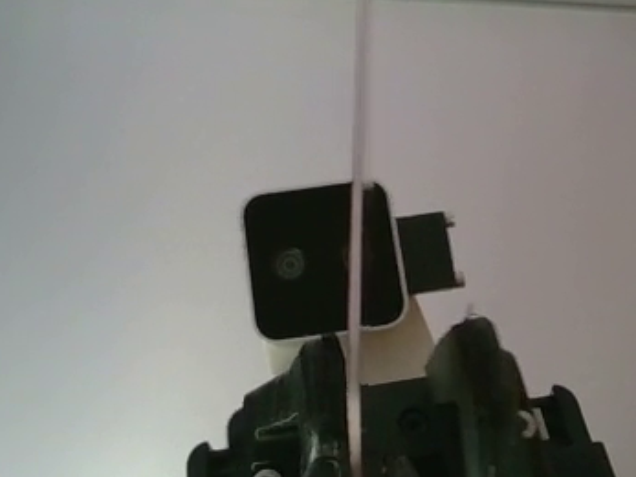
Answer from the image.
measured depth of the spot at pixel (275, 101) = 74.6 cm
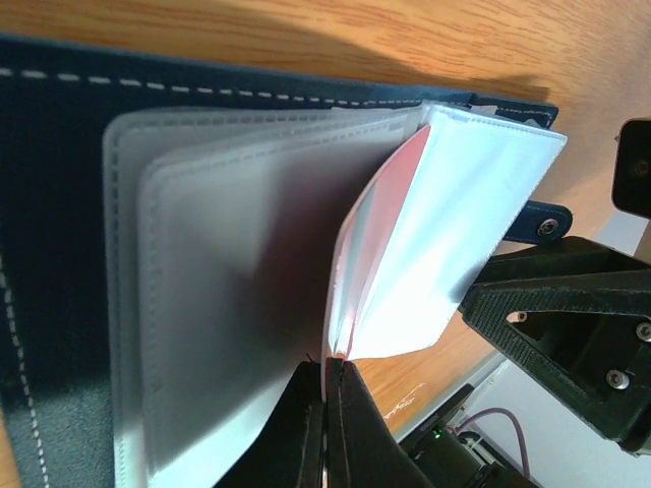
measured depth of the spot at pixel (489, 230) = 13.3 cm
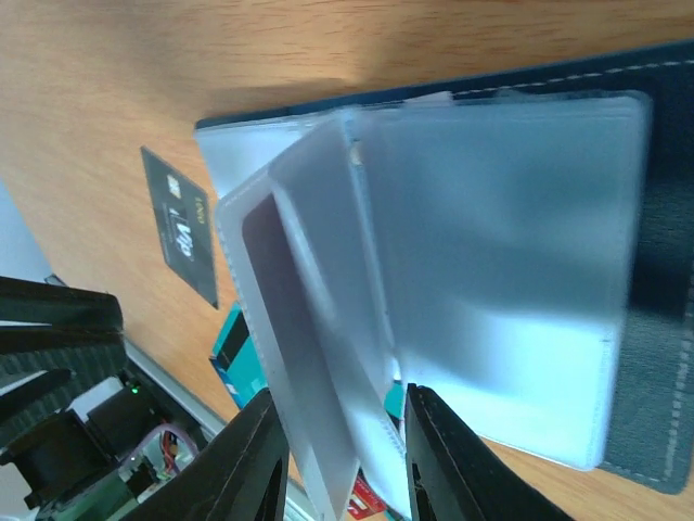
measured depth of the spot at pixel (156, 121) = 19.2 cm
